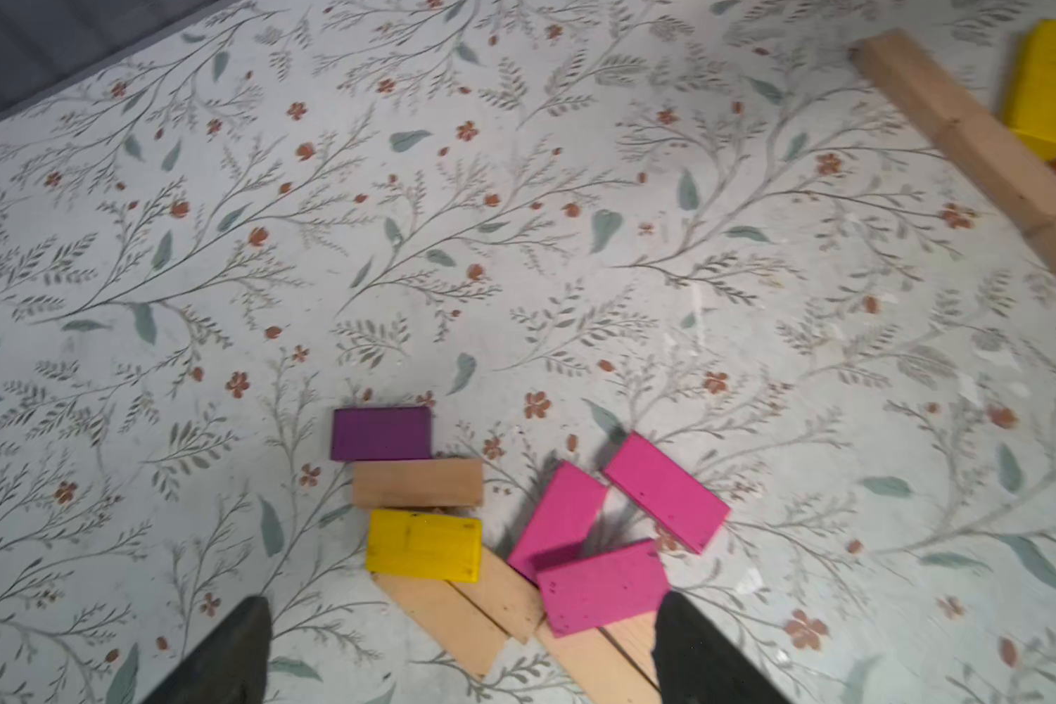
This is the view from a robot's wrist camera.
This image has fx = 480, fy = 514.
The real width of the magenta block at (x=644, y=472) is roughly 2.8 centimeters.
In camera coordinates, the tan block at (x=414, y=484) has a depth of 26.8 centimeters.
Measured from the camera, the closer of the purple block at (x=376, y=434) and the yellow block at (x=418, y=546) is the yellow block.
